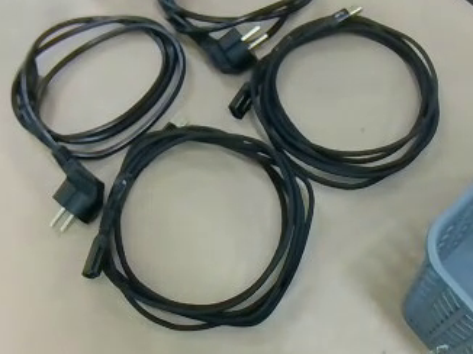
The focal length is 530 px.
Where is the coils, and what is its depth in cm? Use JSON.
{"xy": [202, 222], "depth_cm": 40.9}
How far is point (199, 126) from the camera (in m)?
0.429
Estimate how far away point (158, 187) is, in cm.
42.1
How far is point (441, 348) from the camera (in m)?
0.338
